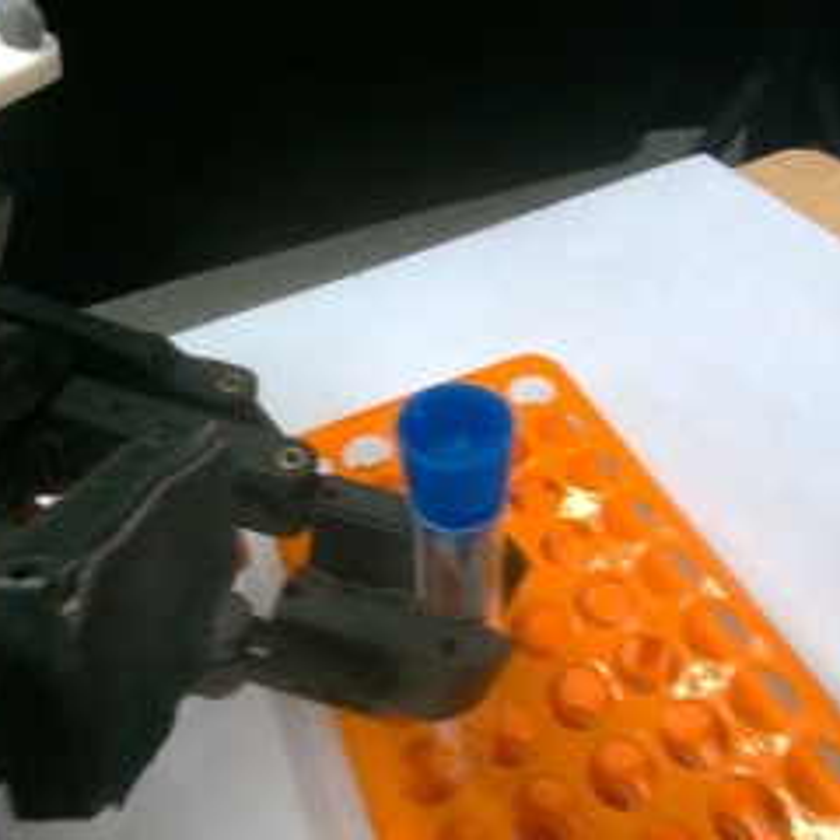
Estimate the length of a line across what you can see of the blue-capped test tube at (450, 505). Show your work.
Actual size ≈ 1.3 cm
Edge pixels: (411, 505), (502, 505)
Apparent size = 502 − 411 = 91 px
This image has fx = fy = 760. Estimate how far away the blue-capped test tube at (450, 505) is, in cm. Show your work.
Depth = focal length × actual size ÷ apparent size = 760 × 1.3 ÷ 91 = 10.9 cm
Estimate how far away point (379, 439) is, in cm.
29.0
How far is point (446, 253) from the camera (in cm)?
44.3
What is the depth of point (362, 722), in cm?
20.9
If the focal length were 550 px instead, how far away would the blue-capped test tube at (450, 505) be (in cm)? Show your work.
Depth = focal length × actual size ÷ apparent size = 550 × 1.3 ÷ 91 = 7.9 cm
